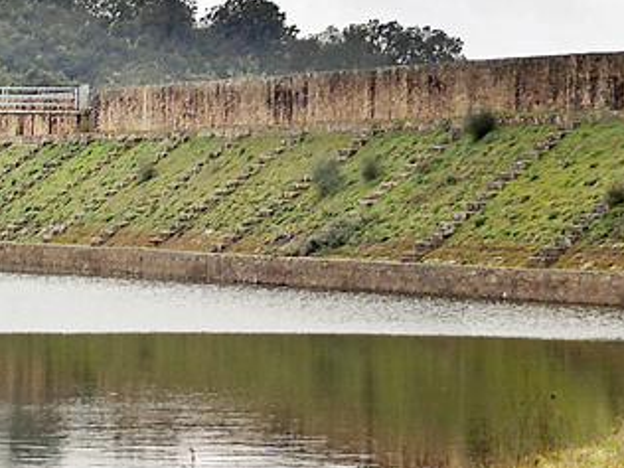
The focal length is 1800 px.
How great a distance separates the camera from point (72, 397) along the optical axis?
2076cm

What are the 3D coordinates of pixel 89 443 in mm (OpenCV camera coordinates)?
(-2098, 1974, 17094)

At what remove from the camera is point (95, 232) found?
57428 mm

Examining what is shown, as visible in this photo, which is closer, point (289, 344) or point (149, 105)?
point (289, 344)

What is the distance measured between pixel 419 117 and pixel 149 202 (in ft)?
31.3

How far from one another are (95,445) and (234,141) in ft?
152

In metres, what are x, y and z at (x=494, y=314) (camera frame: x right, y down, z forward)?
(3.46, 1.53, 34.32)

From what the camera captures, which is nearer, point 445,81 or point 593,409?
point 593,409

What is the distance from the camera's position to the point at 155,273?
5039 cm

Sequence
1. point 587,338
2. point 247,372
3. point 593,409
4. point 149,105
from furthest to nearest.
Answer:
1. point 149,105
2. point 587,338
3. point 247,372
4. point 593,409

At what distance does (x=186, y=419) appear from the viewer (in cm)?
1881

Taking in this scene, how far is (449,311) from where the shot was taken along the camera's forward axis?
35.5 meters

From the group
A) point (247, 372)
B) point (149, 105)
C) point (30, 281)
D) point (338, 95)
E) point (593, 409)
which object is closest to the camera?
point (593, 409)

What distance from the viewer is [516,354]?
84.9 ft

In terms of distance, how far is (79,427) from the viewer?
18.2 m

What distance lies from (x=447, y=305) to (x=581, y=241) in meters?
5.28

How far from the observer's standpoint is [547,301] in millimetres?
38437

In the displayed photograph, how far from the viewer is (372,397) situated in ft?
68.1

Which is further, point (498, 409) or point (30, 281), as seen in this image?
point (30, 281)

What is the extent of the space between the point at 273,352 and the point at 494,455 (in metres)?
10.5

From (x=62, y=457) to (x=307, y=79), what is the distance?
4524 centimetres

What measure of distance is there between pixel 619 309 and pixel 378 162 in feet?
60.2

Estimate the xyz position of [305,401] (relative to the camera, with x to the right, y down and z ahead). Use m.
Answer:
(-0.08, 1.88, 20.34)
